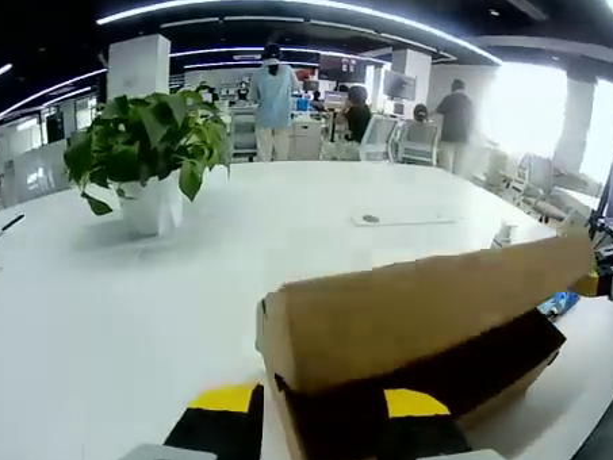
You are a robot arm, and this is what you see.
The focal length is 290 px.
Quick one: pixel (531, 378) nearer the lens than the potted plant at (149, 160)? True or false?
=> true
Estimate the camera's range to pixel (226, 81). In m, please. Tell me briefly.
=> The range from the camera to pixel (226, 81) is 5.704 meters.
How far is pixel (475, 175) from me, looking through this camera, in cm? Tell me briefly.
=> The z-distance from the camera to pixel (475, 175) is 391.6 centimeters.
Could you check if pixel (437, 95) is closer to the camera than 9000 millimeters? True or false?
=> true
